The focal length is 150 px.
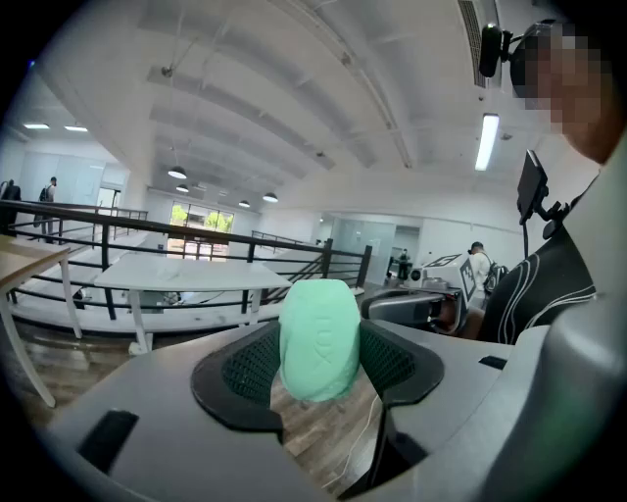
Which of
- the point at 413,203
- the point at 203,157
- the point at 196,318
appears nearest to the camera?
the point at 196,318

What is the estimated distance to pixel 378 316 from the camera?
0.159m

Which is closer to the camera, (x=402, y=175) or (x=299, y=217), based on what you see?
(x=402, y=175)

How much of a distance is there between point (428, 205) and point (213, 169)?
825.7 cm

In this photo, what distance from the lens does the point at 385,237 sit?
5.696m

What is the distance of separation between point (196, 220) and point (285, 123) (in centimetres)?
713.6

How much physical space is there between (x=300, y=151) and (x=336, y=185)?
1.710 metres

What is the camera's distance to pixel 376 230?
595.9 centimetres

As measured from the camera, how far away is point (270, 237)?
24.027ft

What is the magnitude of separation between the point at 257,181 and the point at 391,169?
600.7 centimetres

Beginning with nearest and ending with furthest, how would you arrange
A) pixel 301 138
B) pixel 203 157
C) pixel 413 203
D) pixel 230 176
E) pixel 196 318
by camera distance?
pixel 196 318 → pixel 413 203 → pixel 301 138 → pixel 203 157 → pixel 230 176

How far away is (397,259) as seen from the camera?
759.6cm

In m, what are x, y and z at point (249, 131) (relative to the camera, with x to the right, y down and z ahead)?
(-2.013, -3.558, 3.526)

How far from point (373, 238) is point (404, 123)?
4.507 m

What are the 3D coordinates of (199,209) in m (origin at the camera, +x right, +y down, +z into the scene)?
(-6.481, -2.262, 6.810)

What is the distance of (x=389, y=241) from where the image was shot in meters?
5.587

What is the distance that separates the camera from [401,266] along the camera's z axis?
302.26 inches

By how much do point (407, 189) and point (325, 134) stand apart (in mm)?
2636

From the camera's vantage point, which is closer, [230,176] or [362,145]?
[362,145]

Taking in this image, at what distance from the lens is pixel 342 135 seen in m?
3.091

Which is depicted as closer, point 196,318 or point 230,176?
point 196,318

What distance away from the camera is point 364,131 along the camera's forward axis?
2.836 meters

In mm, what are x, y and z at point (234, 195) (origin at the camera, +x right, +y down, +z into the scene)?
(-4461, -2980, 7228)
